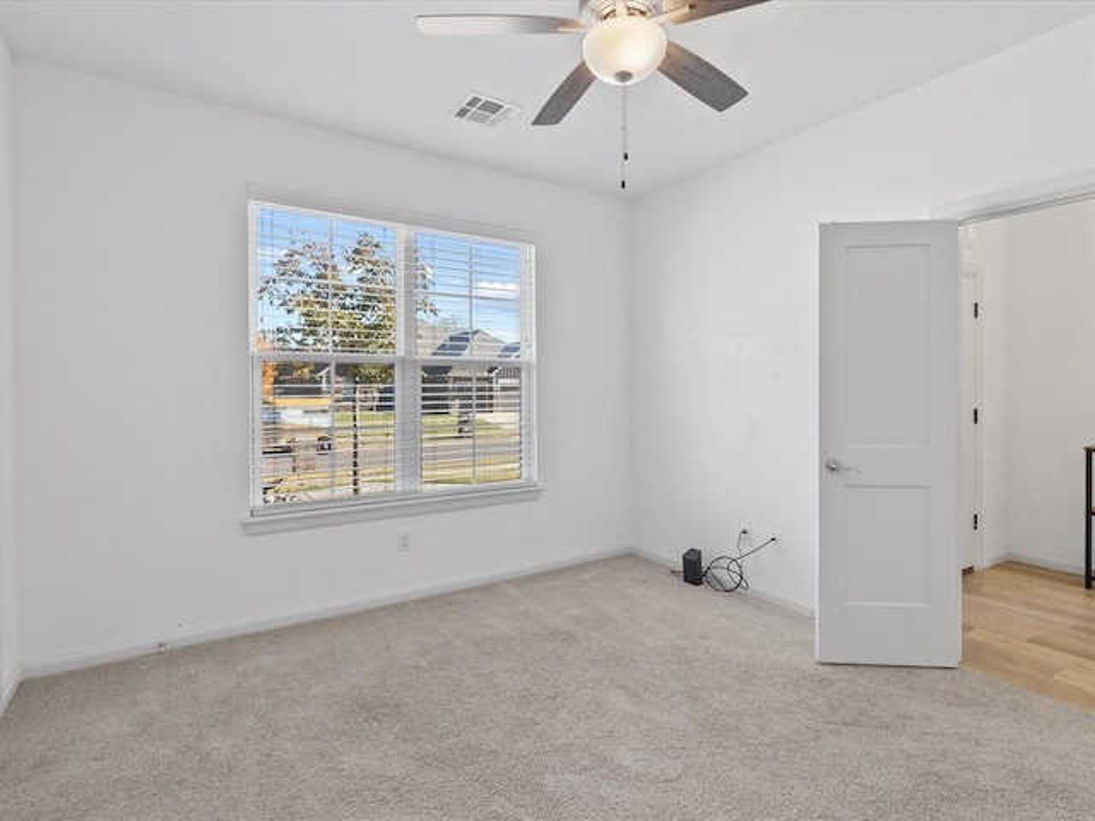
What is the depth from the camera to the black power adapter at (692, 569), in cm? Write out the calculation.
Edges: (693, 548), (693, 585)
Physical span parallel to the image plane ≈ 25.5 cm
Span in the image = 585 − 548 = 37 px
Focal length ≈ 590 px
Distance = focal length × physical span ÷ span in the image = 590 × 25.5 ÷ 37 = 406.6 cm
